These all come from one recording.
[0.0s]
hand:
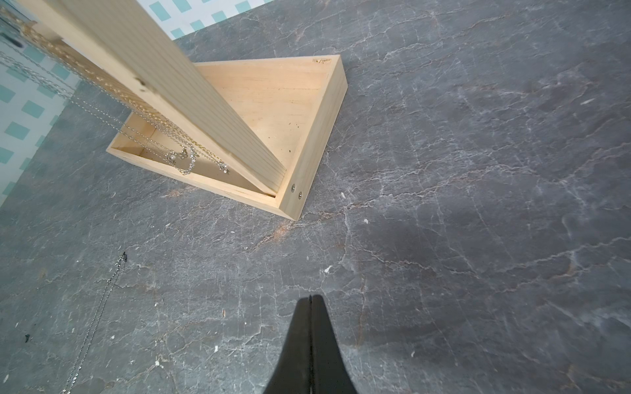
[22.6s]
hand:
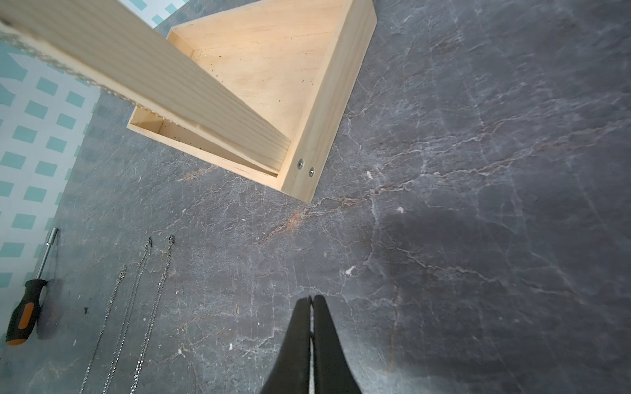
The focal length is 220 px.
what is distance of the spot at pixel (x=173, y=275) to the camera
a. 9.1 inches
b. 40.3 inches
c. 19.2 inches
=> a
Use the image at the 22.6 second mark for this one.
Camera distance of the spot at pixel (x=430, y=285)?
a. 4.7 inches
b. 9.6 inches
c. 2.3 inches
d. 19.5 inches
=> a
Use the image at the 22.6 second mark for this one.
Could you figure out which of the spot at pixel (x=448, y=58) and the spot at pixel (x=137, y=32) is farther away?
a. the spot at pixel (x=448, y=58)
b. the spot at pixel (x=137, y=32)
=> a
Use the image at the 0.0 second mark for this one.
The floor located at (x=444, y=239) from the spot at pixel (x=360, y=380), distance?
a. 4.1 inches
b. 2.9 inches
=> a
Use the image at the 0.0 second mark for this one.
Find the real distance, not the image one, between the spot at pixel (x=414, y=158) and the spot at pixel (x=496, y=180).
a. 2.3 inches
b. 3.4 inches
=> a
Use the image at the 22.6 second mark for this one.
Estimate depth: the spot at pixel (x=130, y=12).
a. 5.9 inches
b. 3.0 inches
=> b
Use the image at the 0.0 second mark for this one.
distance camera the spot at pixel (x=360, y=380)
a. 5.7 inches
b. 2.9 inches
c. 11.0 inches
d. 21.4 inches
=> a
